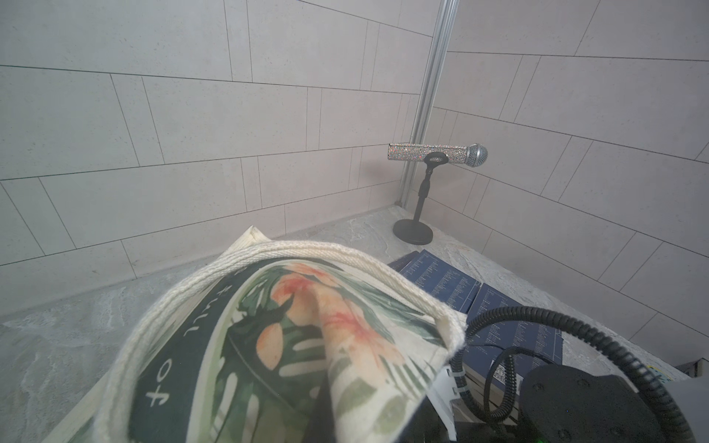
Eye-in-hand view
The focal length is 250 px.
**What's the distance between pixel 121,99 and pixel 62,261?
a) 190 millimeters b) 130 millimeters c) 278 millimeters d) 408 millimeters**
c

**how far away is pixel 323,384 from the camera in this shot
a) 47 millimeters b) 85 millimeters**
b

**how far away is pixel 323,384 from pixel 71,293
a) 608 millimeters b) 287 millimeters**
a

